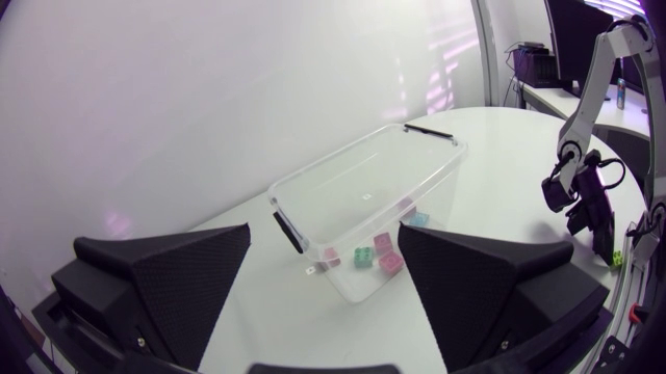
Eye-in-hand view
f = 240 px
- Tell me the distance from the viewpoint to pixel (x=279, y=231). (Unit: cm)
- Roughly 54.9 cm from the viewpoint.
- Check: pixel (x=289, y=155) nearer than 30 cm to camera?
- No
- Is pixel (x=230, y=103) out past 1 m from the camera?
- No
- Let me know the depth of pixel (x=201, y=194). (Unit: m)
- That's 0.660 m.
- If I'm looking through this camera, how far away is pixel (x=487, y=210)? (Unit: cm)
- That's 39.6 cm.
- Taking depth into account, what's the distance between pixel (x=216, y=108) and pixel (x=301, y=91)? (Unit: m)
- Close to 0.260 m.
